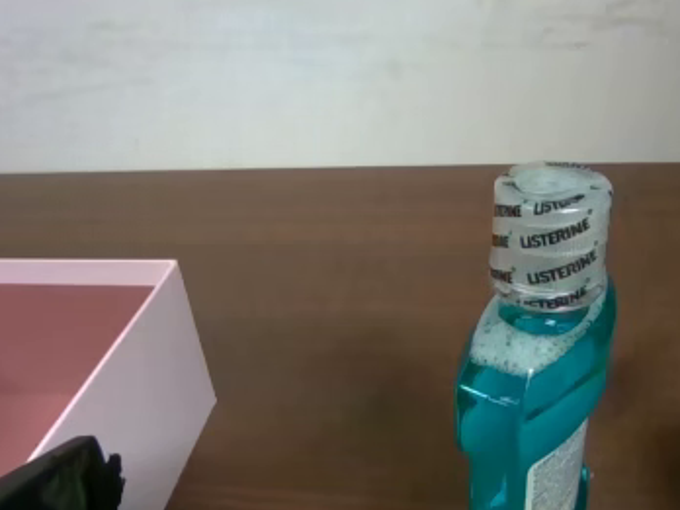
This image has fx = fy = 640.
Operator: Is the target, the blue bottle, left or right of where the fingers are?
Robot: Right.
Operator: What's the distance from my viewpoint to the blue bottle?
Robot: Approximately 7 inches.
